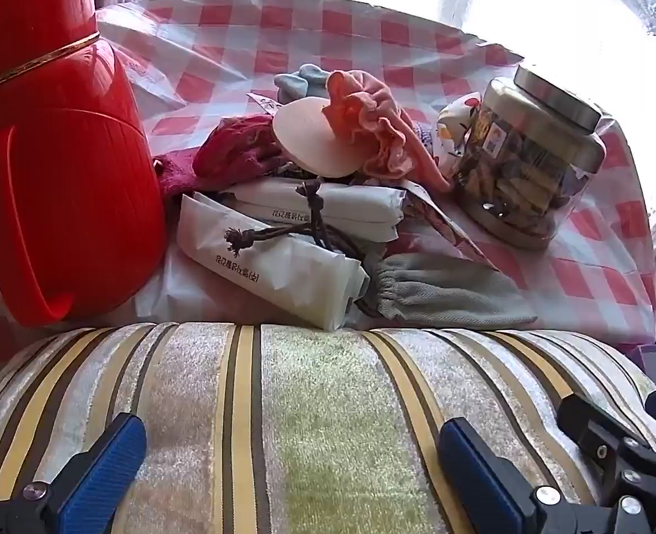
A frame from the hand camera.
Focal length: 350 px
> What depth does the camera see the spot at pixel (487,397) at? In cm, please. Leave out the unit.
12.7
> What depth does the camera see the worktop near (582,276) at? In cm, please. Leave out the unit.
32.6
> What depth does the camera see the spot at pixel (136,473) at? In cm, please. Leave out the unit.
8.0
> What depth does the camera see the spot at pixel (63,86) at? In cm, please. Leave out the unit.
11.3
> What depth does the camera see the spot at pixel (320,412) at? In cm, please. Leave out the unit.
11.2
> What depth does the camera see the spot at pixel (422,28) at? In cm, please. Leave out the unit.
56.5
